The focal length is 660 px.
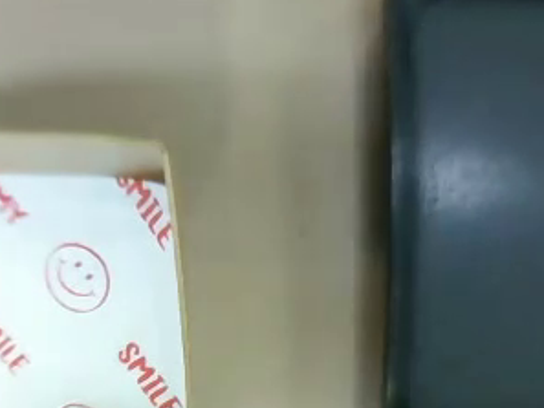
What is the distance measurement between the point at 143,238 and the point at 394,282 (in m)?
0.145

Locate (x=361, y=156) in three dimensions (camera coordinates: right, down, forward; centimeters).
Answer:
(3.9, -2.1, 28.4)

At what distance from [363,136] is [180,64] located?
8.2 cm

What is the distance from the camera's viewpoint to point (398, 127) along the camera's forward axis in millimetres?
266

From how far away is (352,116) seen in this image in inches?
11.04

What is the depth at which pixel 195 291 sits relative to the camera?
287 mm

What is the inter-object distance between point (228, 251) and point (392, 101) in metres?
0.095

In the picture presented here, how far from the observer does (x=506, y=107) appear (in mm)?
280

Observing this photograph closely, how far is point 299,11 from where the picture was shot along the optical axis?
272mm

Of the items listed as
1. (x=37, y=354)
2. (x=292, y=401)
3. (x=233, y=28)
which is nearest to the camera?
(x=37, y=354)

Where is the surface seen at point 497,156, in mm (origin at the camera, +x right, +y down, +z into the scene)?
(99, -23, 283)

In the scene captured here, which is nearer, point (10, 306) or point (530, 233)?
point (10, 306)

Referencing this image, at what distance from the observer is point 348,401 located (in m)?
0.303

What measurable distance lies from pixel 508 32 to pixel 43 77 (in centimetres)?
20.1

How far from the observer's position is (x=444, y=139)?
280 mm

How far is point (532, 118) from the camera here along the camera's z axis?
0.924ft

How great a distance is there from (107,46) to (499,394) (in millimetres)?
239

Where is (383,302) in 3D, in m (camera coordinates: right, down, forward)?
(0.051, 0.043, 0.295)

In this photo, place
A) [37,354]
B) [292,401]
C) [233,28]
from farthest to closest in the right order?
[292,401]
[233,28]
[37,354]

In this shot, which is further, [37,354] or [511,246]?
[511,246]

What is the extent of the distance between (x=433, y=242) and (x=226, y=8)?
13.2 centimetres

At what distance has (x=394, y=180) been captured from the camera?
266 mm
